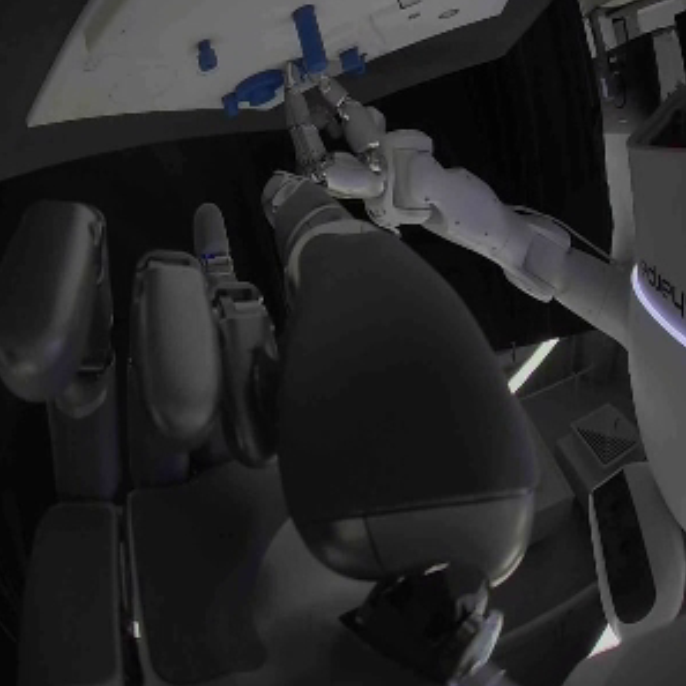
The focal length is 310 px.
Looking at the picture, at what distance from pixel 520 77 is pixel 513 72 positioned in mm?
36

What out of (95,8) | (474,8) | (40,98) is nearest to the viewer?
(95,8)

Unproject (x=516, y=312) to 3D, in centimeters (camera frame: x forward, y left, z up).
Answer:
(161.5, -96.6, 9.9)

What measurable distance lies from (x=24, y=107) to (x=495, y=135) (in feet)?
5.345

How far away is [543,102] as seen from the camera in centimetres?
110.3

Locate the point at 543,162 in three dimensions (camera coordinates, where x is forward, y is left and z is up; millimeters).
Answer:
(1227, -986, 622)

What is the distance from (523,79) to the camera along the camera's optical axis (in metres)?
1.090

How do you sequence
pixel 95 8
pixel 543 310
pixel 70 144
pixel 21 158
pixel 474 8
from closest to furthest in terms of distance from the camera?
pixel 95 8 < pixel 21 158 < pixel 70 144 < pixel 474 8 < pixel 543 310

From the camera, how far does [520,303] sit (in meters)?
1.571

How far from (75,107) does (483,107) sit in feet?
5.144

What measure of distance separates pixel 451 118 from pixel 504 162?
1.029 ft

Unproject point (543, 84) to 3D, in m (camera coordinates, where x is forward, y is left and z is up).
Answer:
(1.064, -0.966, 0.864)

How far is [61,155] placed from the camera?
220mm

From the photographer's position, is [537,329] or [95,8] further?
[537,329]

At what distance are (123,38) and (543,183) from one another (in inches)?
65.77

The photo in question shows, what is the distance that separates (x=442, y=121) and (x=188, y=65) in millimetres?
1365

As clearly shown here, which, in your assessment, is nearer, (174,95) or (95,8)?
(95,8)

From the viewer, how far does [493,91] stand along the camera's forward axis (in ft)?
3.833

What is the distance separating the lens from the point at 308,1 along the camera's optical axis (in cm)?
15.1

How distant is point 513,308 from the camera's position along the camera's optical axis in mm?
1612

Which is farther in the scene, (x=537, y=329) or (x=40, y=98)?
(x=537, y=329)

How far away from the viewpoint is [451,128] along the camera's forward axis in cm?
127.3

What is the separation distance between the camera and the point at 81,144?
227 mm
